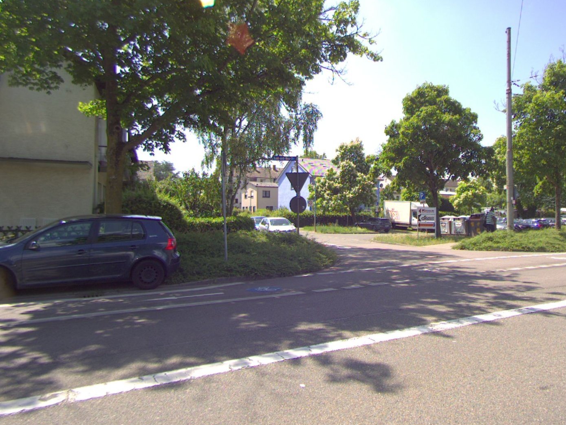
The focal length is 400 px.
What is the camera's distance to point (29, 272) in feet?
26.0

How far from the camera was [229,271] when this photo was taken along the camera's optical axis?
9874 mm

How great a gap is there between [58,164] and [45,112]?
1.98 meters

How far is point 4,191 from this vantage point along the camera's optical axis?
53.0 ft

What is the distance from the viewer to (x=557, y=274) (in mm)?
8927

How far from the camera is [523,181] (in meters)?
55.9

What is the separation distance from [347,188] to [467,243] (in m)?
22.8

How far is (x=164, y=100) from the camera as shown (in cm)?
1038

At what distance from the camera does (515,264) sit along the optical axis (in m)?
10.8

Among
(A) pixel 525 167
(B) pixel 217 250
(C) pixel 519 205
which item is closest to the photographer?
(B) pixel 217 250

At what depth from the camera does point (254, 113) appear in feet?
57.9

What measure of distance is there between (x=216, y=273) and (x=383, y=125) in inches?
771

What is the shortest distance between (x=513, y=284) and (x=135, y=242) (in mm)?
7721

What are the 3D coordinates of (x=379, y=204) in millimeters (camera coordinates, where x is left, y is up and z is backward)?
(-13529, 1070, -55248)

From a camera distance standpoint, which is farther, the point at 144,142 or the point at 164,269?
the point at 144,142

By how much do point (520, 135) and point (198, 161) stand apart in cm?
1733

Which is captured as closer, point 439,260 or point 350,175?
point 439,260

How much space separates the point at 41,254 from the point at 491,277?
360 inches

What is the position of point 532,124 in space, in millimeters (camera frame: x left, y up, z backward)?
(-13760, 4674, -20833)

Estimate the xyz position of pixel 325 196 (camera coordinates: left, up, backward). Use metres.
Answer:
(-4.58, 1.60, -42.52)

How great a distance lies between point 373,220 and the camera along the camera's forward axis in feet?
129

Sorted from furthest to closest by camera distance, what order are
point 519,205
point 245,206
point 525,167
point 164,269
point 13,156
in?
point 245,206, point 519,205, point 525,167, point 13,156, point 164,269

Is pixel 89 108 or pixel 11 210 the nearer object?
pixel 89 108
